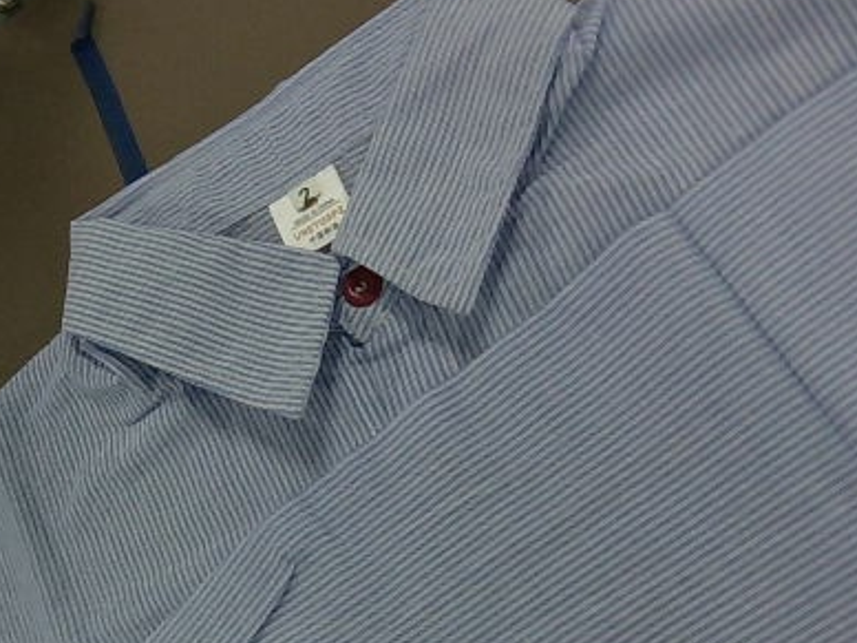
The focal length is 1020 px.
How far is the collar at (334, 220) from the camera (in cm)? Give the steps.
Real size ≈ 15.5 cm
Endpoints: (140, 359), (552, 66)
Apparent size = √((552 - 140)² + (359 - 66)²) = 506 px
Distance from the camera = focal length × real size / apparent size = 1020 × 15.5 / 506 = 31.2 cm
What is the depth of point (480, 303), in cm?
30.9
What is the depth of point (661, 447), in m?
0.278
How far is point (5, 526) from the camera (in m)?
0.369
